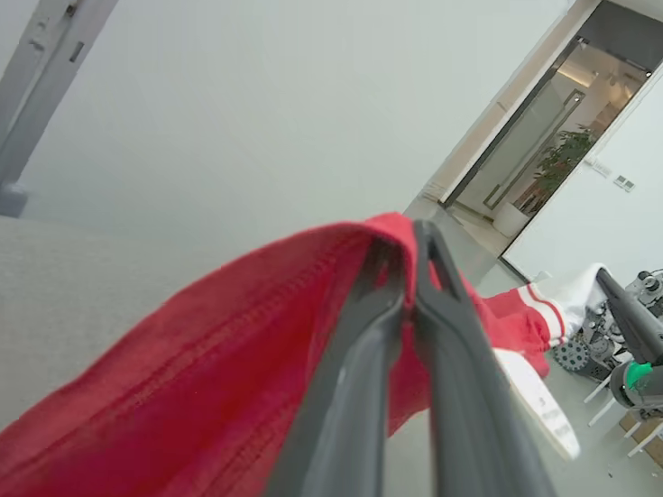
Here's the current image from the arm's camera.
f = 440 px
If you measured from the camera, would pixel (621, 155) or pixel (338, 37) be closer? pixel (338, 37)
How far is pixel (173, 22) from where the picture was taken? 71.4 cm
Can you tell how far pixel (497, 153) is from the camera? 404.8 cm
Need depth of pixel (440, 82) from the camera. 108.9 cm
